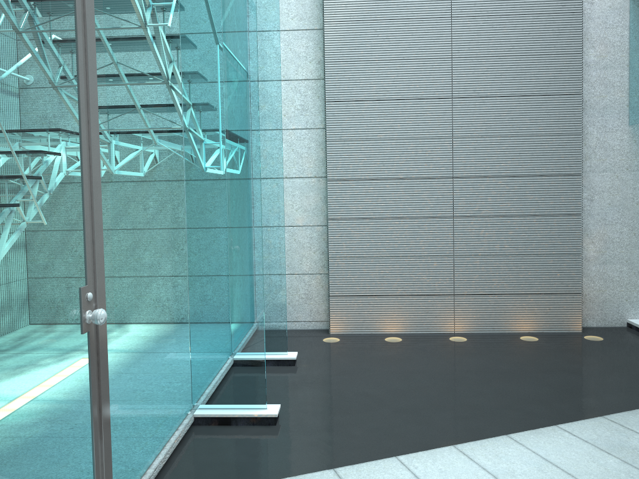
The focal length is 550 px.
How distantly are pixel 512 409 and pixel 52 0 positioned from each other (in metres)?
2.70

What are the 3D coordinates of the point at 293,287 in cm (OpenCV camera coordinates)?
(-22, 56, 465)

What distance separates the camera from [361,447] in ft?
8.08

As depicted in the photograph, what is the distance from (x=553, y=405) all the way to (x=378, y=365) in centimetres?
111

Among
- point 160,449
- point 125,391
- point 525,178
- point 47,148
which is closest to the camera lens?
point 47,148

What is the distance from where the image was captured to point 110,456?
183 cm

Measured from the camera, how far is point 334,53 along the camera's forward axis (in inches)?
171

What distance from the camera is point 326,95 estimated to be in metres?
4.38

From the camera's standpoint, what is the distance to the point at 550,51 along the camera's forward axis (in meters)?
4.26

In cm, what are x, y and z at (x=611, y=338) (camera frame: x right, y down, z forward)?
(220, 89, 416)

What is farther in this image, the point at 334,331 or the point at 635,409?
the point at 334,331

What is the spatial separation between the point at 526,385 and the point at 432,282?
4.32ft

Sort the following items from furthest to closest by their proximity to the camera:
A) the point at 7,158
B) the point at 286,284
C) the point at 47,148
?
the point at 286,284
the point at 47,148
the point at 7,158

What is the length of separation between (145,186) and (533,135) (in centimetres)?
320

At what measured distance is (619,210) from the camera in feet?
14.7

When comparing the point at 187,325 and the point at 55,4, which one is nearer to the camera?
the point at 55,4

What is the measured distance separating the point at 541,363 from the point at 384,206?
1.61 m

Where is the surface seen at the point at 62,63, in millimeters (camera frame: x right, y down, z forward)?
(-738, -450, 1586)

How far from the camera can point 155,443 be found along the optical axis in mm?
2263

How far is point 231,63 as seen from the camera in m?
2.69

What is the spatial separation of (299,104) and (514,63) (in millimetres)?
1721

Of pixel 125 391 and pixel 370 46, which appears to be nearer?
pixel 125 391

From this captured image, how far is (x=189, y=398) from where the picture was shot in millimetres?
2748
